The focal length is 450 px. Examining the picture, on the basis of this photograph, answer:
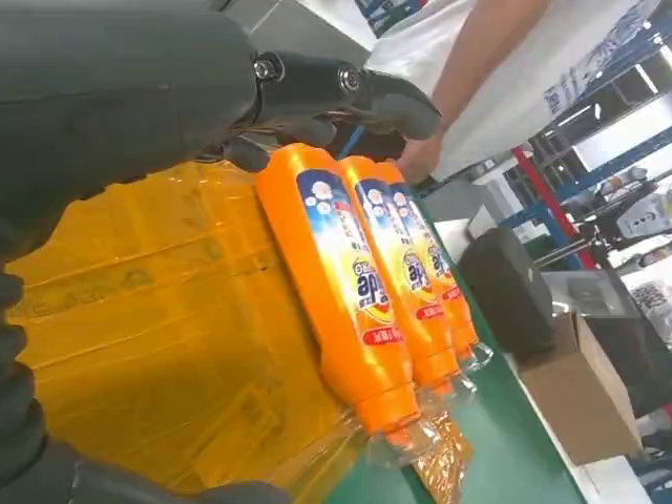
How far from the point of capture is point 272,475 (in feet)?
1.024

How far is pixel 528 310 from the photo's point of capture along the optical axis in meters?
0.850

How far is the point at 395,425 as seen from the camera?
371 millimetres

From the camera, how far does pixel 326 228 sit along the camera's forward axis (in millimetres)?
411

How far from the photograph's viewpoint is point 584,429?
83.5 cm

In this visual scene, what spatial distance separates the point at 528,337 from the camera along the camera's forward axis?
858mm

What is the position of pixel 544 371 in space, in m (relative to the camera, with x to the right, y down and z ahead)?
(0.397, 0.227, 0.848)

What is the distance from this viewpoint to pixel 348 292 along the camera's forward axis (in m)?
0.391

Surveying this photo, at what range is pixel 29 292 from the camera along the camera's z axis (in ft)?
0.813

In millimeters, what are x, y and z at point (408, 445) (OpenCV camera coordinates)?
(61, 162, 372)

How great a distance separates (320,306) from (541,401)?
0.662 m

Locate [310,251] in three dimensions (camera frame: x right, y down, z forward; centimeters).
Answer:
(-2.3, 0.0, 40.5)

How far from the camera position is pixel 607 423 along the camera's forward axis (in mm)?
818

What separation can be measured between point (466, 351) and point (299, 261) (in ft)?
0.884
